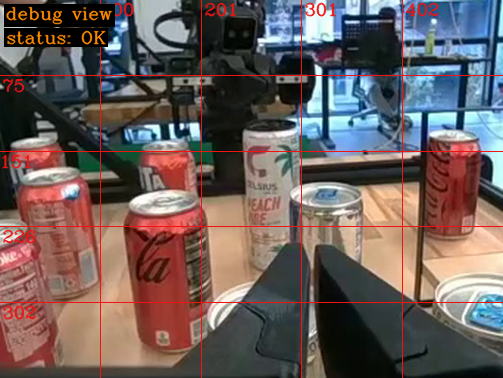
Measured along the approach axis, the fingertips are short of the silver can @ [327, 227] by 20cm.
